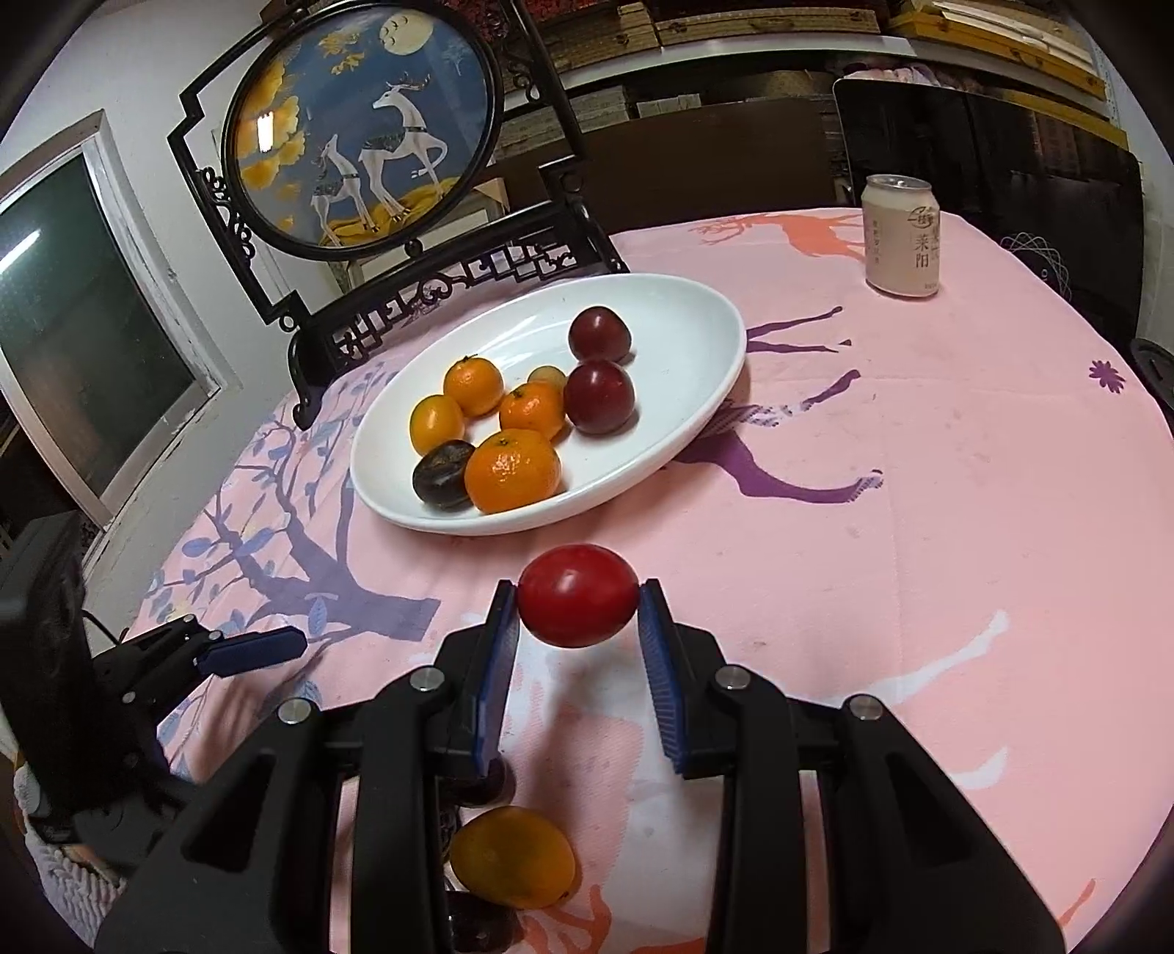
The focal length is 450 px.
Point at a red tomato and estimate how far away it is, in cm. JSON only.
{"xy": [577, 604], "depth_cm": 10.9}
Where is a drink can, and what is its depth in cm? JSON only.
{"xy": [901, 237], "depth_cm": 22.5}
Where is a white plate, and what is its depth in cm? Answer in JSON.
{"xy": [683, 309], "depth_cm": 28.7}
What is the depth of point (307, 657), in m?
0.203
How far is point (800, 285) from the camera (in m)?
0.308
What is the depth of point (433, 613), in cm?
20.1
